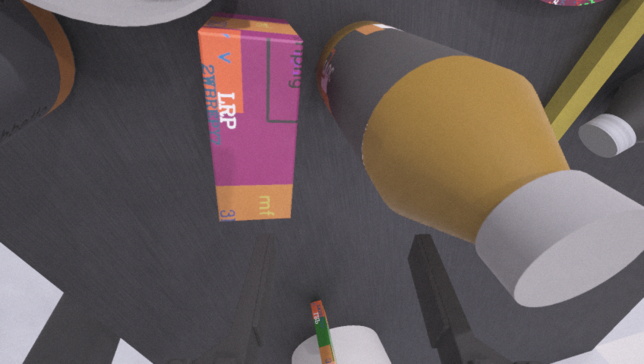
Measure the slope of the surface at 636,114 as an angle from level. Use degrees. 66°
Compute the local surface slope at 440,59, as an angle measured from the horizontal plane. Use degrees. 89°
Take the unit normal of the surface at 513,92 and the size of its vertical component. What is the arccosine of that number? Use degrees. 62°
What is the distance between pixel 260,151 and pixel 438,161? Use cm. 7.3cm
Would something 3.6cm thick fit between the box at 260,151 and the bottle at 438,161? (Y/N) N
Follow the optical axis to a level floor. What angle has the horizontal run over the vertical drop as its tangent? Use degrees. 37°
